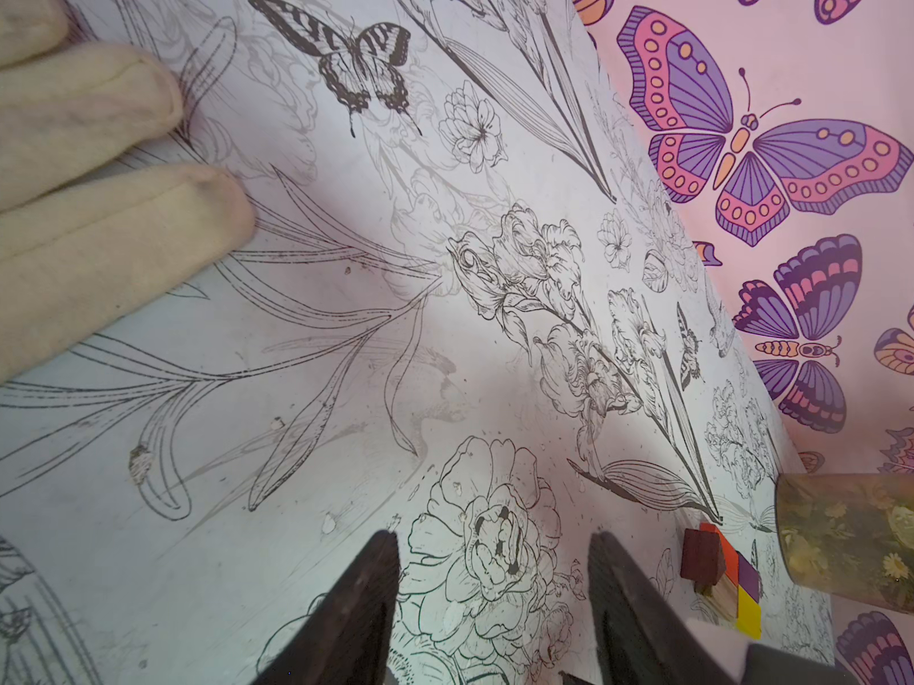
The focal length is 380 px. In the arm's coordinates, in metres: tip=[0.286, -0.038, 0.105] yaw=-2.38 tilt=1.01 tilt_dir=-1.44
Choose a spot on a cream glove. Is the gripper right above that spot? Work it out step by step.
Cream glove: at (74, 196)
Going straight down, the gripper lands at: (341, 514)
Error right in the picture ≈ -0.098 m
Error up in the picture ≈ 0.095 m
Picture right, in the arm's axes = (cos(yaw), sin(yaw)) = (cos(-2.38), sin(-2.38)) = (-0.724, -0.690)
Picture up, in the arm's axes = (-sin(yaw), cos(yaw)) = (0.690, -0.724)
Move = error right × picture right + error up × picture up = -0.098 × (-0.724, -0.690) + 0.095 × (0.690, -0.724) = (0.137, -0.001) m
Goal = tip + move = (0.286, -0.038) + (0.137, -0.001) = (0.423, -0.039) m
Distance to move = √(0.137² + (-0.001)²) = 0.137 m
Lined up (within 0.02 m)? 0.137 ≥ 0.02, so no
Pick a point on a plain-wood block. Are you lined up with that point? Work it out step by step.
Plain-wood block: at (720, 595)
Going straight down, the gripper lands at: (341, 514)
Error right in the picture ≈ 0.353 m
Error up in the picture ≈ -0.093 m
Picture right, in the arm's axes = (cos(yaw), sin(yaw)) = (cos(-2.38), sin(-2.38)) = (-0.724, -0.690)
Picture up, in the arm's axes = (-sin(yaw), cos(yaw)) = (0.690, -0.724)
Move = error right × picture right + error up × picture up = 0.353 × (-0.724, -0.690) + (-0.093) × (0.690, -0.724) = (-0.320, -0.176) m
Goal = tip + move = (0.286, -0.038) + (-0.320, -0.176) = (-0.034, -0.214) m
Distance to move = √((-0.320)² + (-0.176)²) = 0.365 m
Lined up (within 0.02 m)? 0.365 ≥ 0.02, so no
